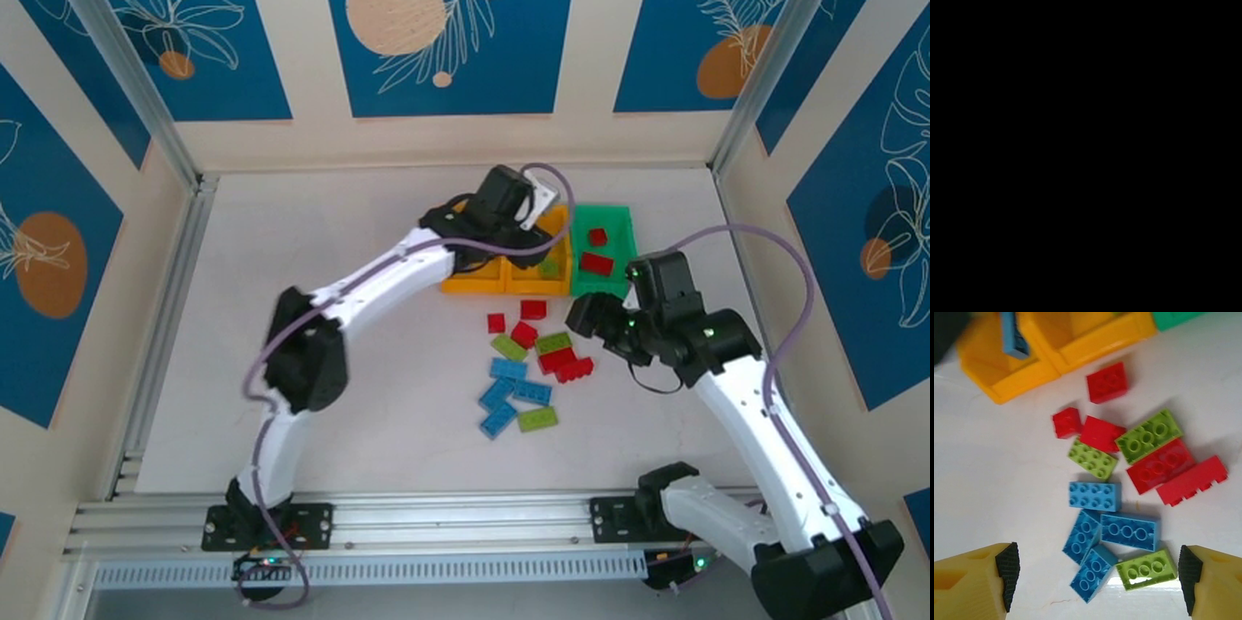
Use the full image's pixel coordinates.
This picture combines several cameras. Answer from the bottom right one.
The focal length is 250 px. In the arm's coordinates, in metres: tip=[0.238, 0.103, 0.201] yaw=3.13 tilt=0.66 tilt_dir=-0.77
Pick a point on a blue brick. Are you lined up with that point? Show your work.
Blue brick: at (1014, 334)
Spot straight below the gripper: (1184, 497)
Error right in the image ≈ -0.224 m
Error up in the image ≈ 0.205 m
Image right, in the arm's axes = (cos(yaw), sin(yaw)) = (cos(3.13), sin(3.13)) = (-1.000, 0.012)
Image up, in the arm's axes = (-sin(yaw), cos(yaw)) = (-0.012, -1.000)
Move = error right × image right + error up × image up = -0.224 × (-1.000, 0.012) + 0.205 × (-0.012, -1.000) = (0.222, -0.208) m
Goal = tip + move = (0.238, 0.103) + (0.222, -0.208) = (0.460, -0.105) m
Length of the move = √(0.222² + (-0.208)²) = 0.304 m
Lined up (within 0.02 m)? 0.304 ≥ 0.02, so no
